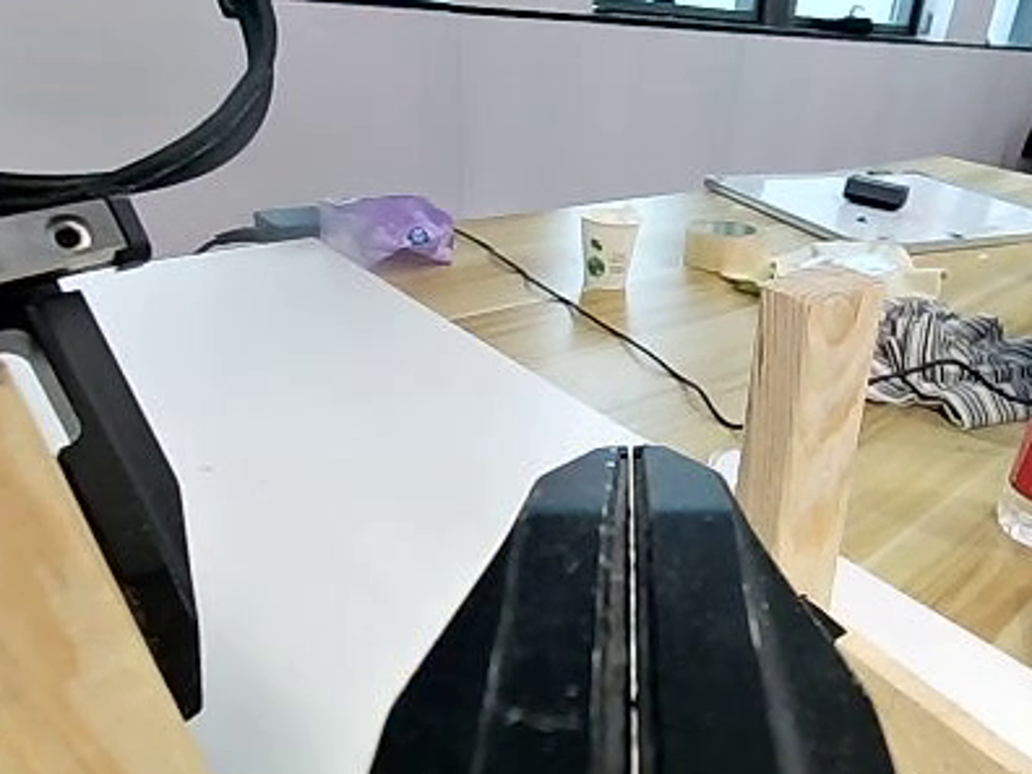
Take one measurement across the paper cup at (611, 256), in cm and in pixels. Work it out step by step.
Physical size ~ 7.9 cm
Edges: (611, 209), (611, 287)
Size in pixels = 287 - 209 = 78 px
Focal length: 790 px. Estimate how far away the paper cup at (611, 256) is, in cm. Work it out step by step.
Depth = focal length * physical size / size in pixels = 790 * 7.9 / 78 = 80.0 cm
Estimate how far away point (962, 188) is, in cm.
122.3
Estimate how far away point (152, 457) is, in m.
0.148
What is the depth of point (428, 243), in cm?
89.1
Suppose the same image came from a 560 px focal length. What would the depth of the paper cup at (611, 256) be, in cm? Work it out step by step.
Depth = focal length * physical size / size in pixels = 560 * 7.9 / 78 = 56.7 cm
